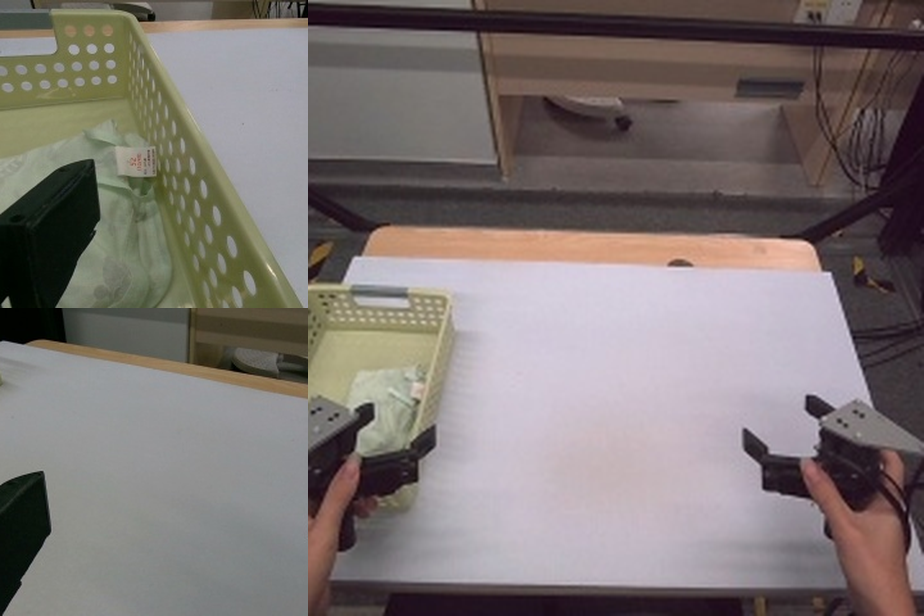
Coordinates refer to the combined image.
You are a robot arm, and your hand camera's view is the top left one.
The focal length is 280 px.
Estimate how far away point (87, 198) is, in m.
0.083
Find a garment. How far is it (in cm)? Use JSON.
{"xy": [116, 236], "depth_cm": 16.0}
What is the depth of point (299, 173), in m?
0.242
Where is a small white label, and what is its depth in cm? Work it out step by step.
Pixel: (135, 159)
Edge pixels: (117, 161), (157, 161)
Size in pixels = 157 − 117 = 40 px
Real size ≈ 2.6 cm
Distance from the camera = focal length × real size ÷ size in pixels = 280 × 2.6 ÷ 40 = 18.2 cm
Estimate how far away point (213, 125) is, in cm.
27.6
